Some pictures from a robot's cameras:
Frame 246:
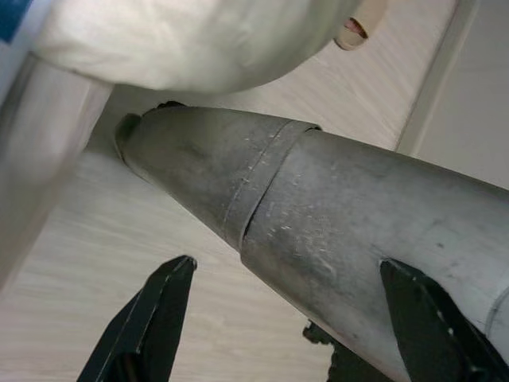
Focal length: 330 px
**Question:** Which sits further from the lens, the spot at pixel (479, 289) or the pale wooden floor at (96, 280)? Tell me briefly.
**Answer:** I'd go with the pale wooden floor at (96, 280).

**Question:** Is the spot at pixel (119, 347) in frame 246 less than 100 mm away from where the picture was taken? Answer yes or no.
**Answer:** yes

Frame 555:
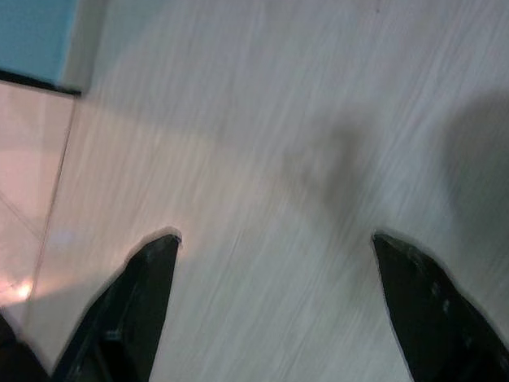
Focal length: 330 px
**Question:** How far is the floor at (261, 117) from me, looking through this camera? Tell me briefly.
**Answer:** 544 mm.

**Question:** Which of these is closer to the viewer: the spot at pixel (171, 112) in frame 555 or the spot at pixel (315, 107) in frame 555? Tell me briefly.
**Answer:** Pretty sure it's the spot at pixel (315, 107) in frame 555.

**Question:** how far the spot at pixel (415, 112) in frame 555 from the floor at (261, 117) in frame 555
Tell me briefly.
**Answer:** About 230 mm, straight-line.

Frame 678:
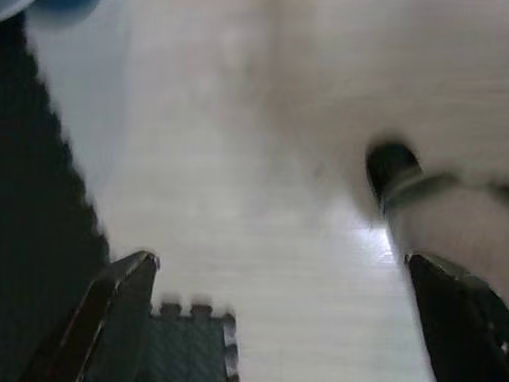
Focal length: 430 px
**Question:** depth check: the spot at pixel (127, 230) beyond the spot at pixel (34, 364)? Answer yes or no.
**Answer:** yes

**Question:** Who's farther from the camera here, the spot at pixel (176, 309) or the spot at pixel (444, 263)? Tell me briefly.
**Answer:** I'd go with the spot at pixel (176, 309).

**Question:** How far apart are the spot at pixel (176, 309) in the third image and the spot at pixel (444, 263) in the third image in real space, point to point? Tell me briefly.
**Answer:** Straight line: 656 mm.

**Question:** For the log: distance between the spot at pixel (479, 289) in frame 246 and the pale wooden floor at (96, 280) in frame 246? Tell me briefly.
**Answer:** Roughly 608 mm.

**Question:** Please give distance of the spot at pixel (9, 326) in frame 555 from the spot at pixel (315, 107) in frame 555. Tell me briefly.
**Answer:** Around 1113 mm, point to point.

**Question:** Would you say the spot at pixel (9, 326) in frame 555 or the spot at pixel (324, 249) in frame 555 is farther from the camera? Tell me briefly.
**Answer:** The spot at pixel (9, 326) in frame 555, by depth.

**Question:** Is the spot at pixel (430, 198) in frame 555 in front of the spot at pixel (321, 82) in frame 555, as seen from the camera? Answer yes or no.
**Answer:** yes

